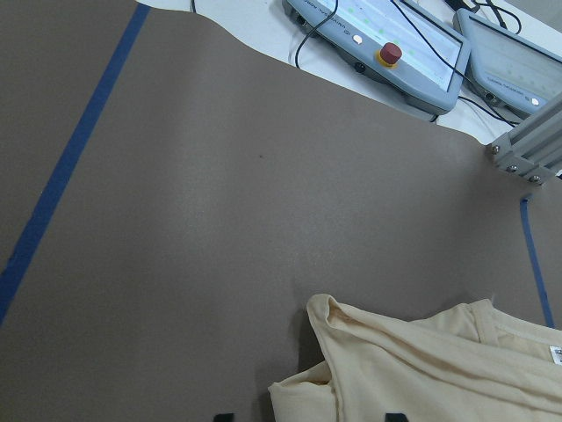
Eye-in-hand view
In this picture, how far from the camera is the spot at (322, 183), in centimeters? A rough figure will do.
33 cm.
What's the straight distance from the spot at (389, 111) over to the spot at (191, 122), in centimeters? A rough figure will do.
21 cm.
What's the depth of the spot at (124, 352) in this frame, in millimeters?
213 mm.
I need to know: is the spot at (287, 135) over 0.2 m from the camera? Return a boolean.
True
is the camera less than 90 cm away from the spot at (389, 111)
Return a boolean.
True
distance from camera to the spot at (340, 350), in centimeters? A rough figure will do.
26 cm.
